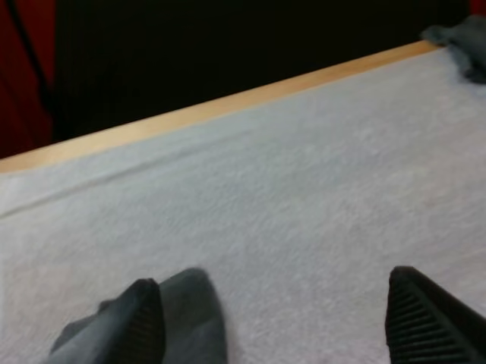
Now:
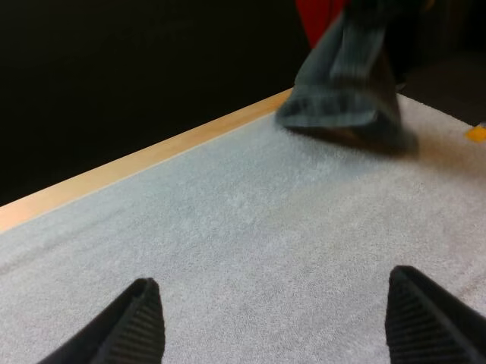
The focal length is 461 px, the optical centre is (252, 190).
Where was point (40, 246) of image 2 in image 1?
[176, 153]
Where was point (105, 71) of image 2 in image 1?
[253, 13]
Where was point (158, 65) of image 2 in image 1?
[303, 10]
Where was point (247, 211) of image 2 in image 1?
[374, 143]
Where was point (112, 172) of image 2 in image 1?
[246, 100]
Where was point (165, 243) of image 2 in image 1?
[287, 163]
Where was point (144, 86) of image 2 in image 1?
[287, 30]
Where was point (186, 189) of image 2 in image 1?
[314, 119]
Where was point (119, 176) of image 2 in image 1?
[252, 103]
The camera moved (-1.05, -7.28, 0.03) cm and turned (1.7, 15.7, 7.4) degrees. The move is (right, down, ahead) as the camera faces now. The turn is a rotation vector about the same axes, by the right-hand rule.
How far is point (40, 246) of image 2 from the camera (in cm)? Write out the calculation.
In image 1: (176, 153)
Lens distortion: small
With the camera's turn undone = (176, 153) rotated by (-1.7, -15.7, -7.4) degrees = (33, 184)
Disparity in y = 184 - 246 = -62 px
Pixels from centre = 184 - 190 = -6 px
Depth = (focal length · move down - pixels from centre · move ahead) / disparity = (461 · (-7.28) - (-6) · 0.03) / (-62) = (-3356.08 - (-0.18)) / (-62) = -3355.9 / (-62) = 54.1 cm
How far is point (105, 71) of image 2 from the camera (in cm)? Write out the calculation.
In image 1: (253, 13)
Lens distortion: small
With the camera's turn undone = (253, 13) rotated by (-1.7, -15.7, -7.4) degrees = (101, 31)
Disparity in y = 31 - 71 = -40 px
Pixels from centre = 31 - 190 = -159 px
Depth = (focal length · move down - pixels from centre · move ahead) / disparity = (461 · (-7.28) - (-159) · 0.03) / (-40) = (-3356.08 - (-4.77)) / (-40) = -3351.31 / (-40) = 83.8 cm
